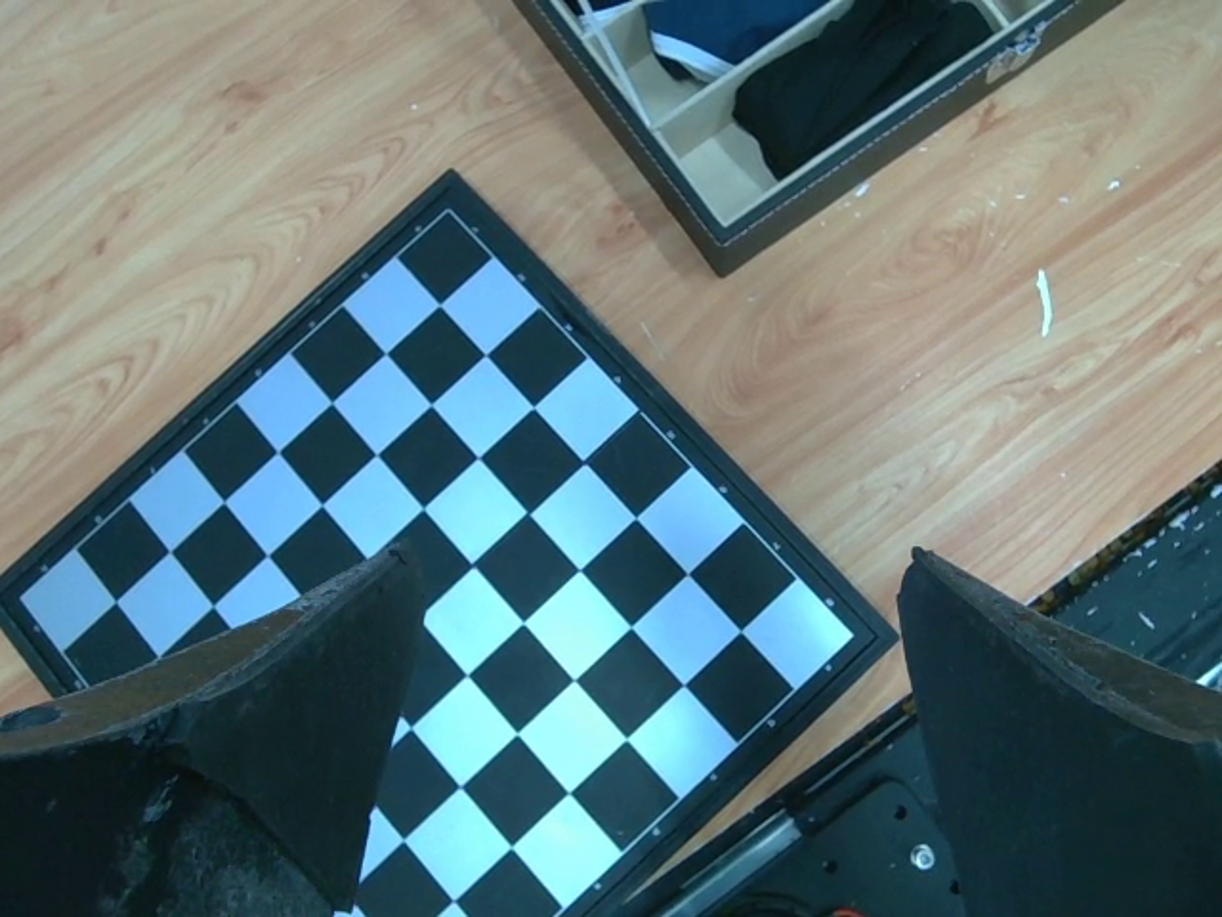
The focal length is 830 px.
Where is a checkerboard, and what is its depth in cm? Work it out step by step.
Position in the image: (442, 421)
Endpoints: (216, 390), (654, 851)
Size in pixels = √((654 − 216)² + (851 − 390)²) = 636 px
True size ≈ 30.5 cm
Distance from the camera = focal length × true size ÷ size in pixels = 830 × 30.5 ÷ 636 = 39.8 cm
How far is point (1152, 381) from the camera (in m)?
0.40
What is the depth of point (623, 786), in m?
0.37
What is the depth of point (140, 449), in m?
0.41
